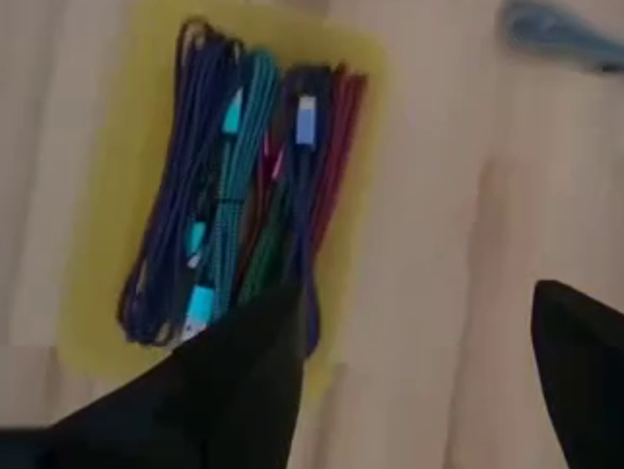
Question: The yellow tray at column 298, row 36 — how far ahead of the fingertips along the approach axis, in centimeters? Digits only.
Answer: 27.6

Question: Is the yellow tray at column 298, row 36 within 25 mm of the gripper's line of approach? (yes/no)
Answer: No.

